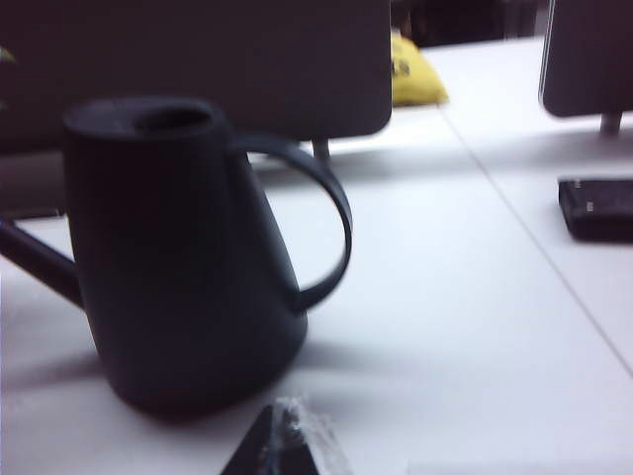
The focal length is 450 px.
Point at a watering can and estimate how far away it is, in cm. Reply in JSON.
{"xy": [183, 257], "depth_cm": 24.6}
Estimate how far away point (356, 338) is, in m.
0.328
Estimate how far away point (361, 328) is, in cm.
33.7
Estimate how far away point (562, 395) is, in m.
0.270
